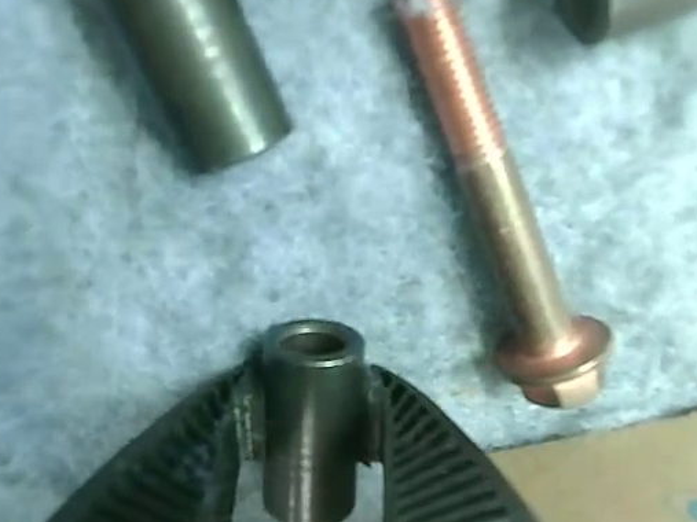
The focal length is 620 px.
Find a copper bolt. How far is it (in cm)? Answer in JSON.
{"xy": [503, 212], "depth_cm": 9.8}
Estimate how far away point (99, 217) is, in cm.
10.3
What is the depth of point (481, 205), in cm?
9.9
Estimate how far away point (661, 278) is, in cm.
11.1
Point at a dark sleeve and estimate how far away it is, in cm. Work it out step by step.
Pixel: (312, 419)
Edge pixels: (264, 424), (369, 424)
Size in the image = 369 - 264 = 105 px
Actual size ≈ 1.8 cm
Distance = focal length × actual size / size in the image = 620 × 1.8 / 105 = 10.6 cm
